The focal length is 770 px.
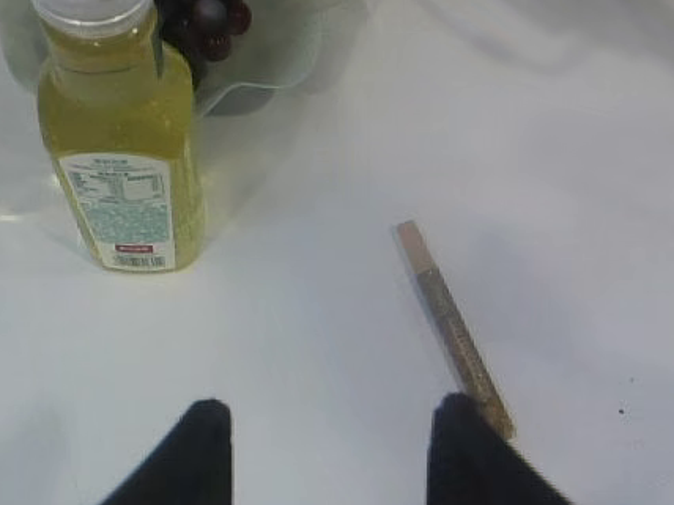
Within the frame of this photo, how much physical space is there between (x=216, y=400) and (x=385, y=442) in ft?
0.293

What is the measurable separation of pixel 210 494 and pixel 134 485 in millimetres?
12

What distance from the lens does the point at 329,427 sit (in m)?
0.399

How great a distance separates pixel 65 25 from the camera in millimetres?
253

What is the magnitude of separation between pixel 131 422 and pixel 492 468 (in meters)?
0.322

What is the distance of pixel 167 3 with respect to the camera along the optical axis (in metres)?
0.416

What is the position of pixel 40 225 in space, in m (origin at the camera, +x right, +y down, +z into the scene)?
(-0.163, -0.015, 0.424)

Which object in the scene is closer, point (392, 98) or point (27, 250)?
point (27, 250)

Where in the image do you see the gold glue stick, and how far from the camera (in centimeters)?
(455, 329), 41.7 centimeters

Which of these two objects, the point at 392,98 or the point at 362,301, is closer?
the point at 362,301

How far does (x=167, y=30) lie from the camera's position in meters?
0.430

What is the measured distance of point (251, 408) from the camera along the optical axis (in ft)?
1.304

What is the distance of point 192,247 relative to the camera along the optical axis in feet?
1.354

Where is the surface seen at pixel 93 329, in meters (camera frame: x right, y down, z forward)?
(-0.128, 0.041, 0.404)

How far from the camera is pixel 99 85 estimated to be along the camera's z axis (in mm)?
283

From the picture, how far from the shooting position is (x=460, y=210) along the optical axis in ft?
1.509

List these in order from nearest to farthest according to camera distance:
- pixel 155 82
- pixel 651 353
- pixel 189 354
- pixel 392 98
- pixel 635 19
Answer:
pixel 155 82 → pixel 189 354 → pixel 651 353 → pixel 392 98 → pixel 635 19

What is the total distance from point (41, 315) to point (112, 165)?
130 millimetres
